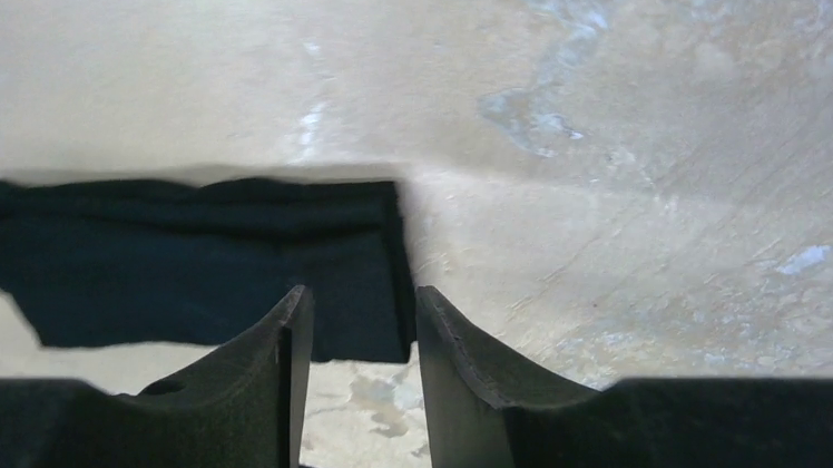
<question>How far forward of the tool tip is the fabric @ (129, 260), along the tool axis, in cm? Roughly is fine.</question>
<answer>6 cm</answer>
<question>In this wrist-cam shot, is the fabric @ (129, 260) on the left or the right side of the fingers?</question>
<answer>left</answer>
